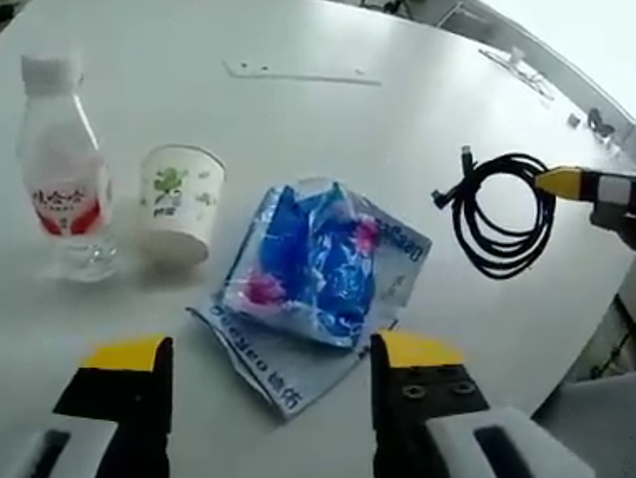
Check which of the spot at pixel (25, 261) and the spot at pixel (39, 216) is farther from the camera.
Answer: Depth comparison of the spot at pixel (25, 261) and the spot at pixel (39, 216): the farther is the spot at pixel (25, 261).
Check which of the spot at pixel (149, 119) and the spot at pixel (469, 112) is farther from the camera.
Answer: Depth comparison of the spot at pixel (149, 119) and the spot at pixel (469, 112): the farther is the spot at pixel (469, 112).
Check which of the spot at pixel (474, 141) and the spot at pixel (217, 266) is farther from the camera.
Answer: Depth comparison of the spot at pixel (474, 141) and the spot at pixel (217, 266): the farther is the spot at pixel (474, 141).
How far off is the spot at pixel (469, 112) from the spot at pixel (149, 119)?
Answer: From the spot at pixel (149, 119) to the spot at pixel (469, 112) it is 62.8 cm.
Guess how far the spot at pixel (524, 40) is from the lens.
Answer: Relative to the camera, the spot at pixel (524, 40) sits at a depth of 203.4 cm.
